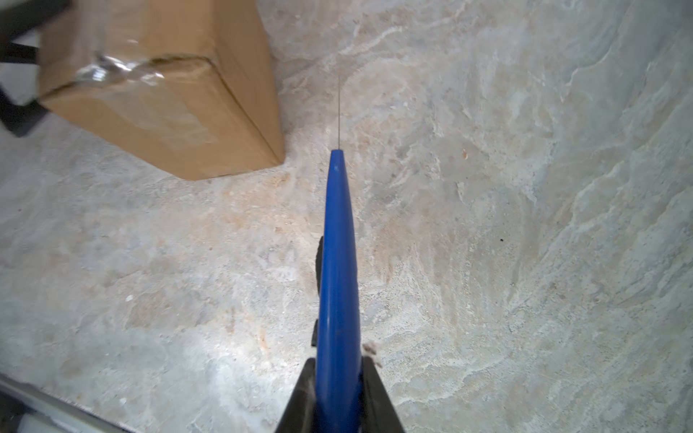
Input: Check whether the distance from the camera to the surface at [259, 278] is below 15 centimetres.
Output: no
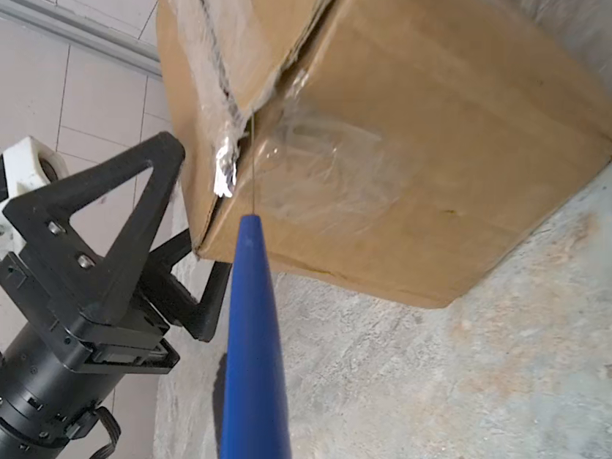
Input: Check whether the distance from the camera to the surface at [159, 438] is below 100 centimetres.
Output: yes
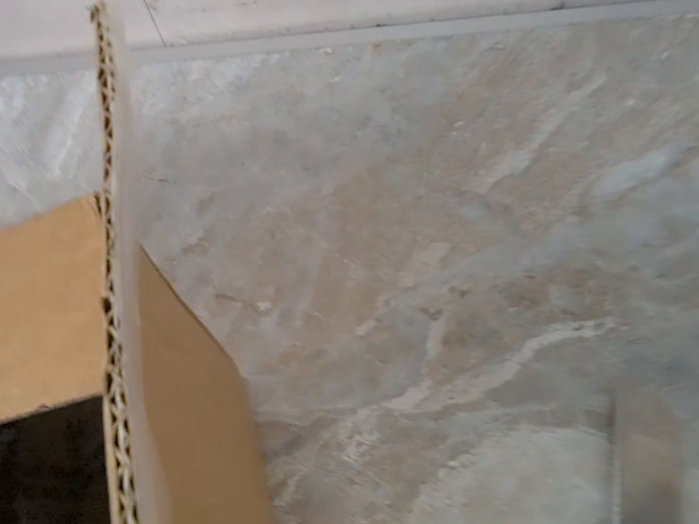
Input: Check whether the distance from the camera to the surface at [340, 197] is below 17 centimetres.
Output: no
